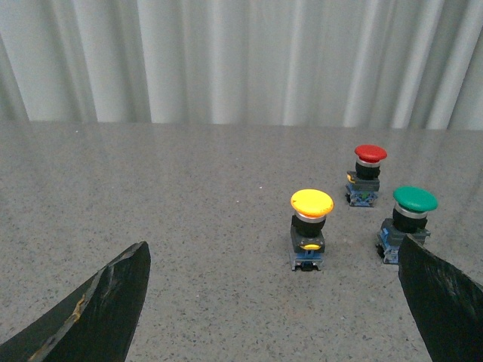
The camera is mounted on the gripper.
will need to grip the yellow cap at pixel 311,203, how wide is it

Around 3.8 centimeters across.

